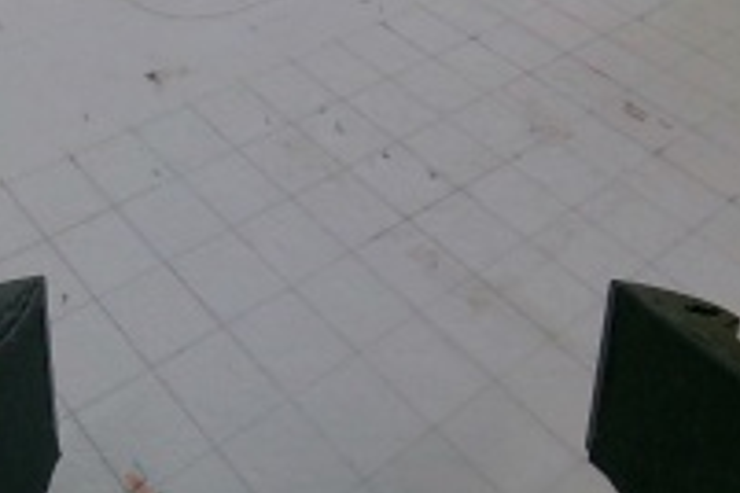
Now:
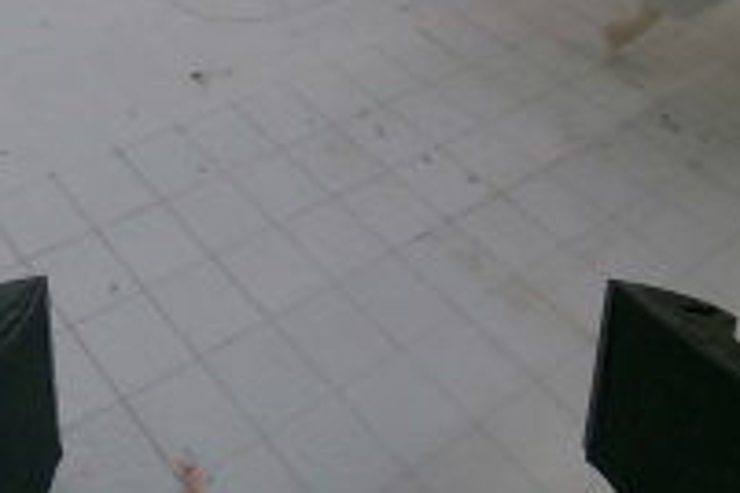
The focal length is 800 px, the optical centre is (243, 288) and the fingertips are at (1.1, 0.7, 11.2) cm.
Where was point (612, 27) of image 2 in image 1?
[577, 13]
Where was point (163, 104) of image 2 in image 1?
[118, 106]
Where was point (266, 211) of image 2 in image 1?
[222, 214]
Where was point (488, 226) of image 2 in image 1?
[447, 222]
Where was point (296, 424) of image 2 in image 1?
[249, 434]
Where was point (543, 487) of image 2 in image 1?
[500, 491]
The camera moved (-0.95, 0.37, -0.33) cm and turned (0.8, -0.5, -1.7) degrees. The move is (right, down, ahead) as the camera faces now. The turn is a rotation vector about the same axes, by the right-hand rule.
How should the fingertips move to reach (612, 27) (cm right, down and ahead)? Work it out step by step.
Same point in image 1: (577, 13)
Lens distortion: small, but the point shifts too little to triangulate reliably
Depth: about 29.0 cm
Right of the camera = (x - centre x) * depth / focal length = (612 - 243) * 29.0 / 800 = 13.4 cm
Down from the camera = (y - centre y) * depth / focal length = (27 - 288) * 29.0 / 800 = -9.5 cm
From the fingertips = (right, down, depth) - fingertips = (13.4, -9.5, 29.0) - (1.1, 0.7, 11.2) = (12.3, -10.2, 17.8) cm
Is that point where the fingertips would close? no
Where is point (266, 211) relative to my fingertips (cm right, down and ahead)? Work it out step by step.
Same point in image 1: (222, 214)
Lens distortion: small
With the camera's turn undone = (222, 214) rotated by (-0.8, 0.5, 1.7) degrees = (231, 225)
Disparity in x = 231 - 266 = -35 px
Pixels from centre = 231 - 243 = -12 px
Depth = (focal length * move right - pixels from centre * move ahead) / disparity = (800 * (-0.95) - (-12) * (-0.33)) / (-35) = (-760 - 3.96) / (-35) = -763.96 / (-35) = 21.8 cm
Right of the camera = (x - centre x) * depth / focal length = (266 - 243) * 21.8 / 800 = 0.6 cm
Down from the camera = (y - centre y) * depth / focal length = (211 - 288) * 21.8 / 800 = -2.1 cm
From the fingertips = (right, down, depth) - fingertips = (0.6, -2.1, 21.8) - (1.1, 0.7, 11.2) = (-0.5, -2.8, 10.6) cm
Is that point where the fingertips would close? no
